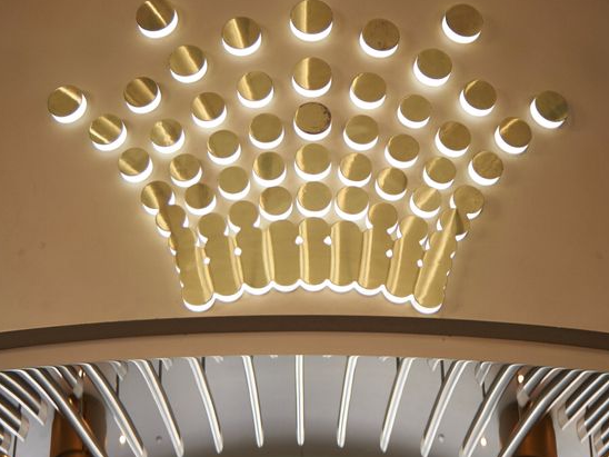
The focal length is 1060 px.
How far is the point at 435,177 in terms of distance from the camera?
4227mm

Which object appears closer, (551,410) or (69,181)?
(69,181)

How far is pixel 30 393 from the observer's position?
196 inches

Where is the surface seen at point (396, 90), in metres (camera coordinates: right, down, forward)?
(0.37, -0.56, 4.32)

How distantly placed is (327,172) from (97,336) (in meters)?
1.13

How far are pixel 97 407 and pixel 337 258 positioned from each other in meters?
1.97

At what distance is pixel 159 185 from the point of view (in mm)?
4272

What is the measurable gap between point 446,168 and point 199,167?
99 cm

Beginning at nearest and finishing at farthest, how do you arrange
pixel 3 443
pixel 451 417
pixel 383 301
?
pixel 383 301, pixel 3 443, pixel 451 417

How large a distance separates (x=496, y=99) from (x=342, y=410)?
1.78 meters

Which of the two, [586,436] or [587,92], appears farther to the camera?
[586,436]

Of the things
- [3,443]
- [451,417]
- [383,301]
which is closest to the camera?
[383,301]

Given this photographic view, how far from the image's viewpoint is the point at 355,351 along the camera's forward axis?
420cm

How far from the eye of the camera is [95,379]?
4.92m

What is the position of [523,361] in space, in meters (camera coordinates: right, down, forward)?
(0.87, 0.53, 4.21)

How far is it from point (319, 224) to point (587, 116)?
1192mm

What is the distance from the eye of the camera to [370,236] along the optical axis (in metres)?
4.21

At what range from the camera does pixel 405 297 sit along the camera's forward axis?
13.6 feet

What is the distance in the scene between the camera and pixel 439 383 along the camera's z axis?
6196 mm

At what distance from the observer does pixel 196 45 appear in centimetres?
435

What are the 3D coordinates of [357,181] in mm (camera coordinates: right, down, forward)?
(211, -187, 4234)

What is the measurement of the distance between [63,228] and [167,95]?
684mm
